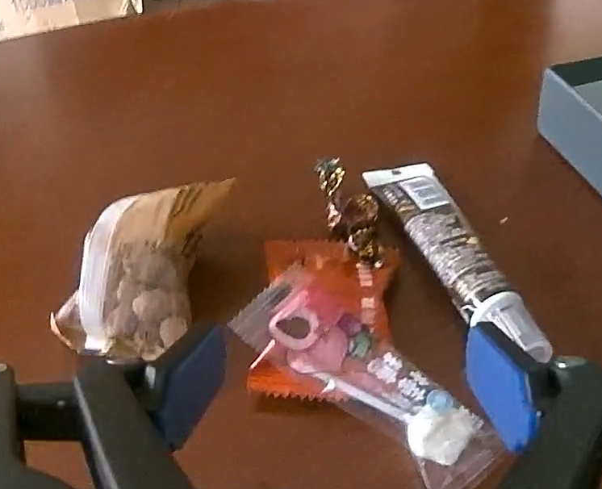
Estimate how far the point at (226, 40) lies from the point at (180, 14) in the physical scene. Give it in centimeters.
7.8 centimetres
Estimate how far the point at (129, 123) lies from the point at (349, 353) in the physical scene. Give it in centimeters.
22.8 centimetres
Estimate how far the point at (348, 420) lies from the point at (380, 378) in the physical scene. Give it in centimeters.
2.2 centimetres
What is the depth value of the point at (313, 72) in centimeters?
38.6 centimetres
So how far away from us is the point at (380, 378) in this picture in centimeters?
19.8 centimetres
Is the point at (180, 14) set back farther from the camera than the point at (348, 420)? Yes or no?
yes
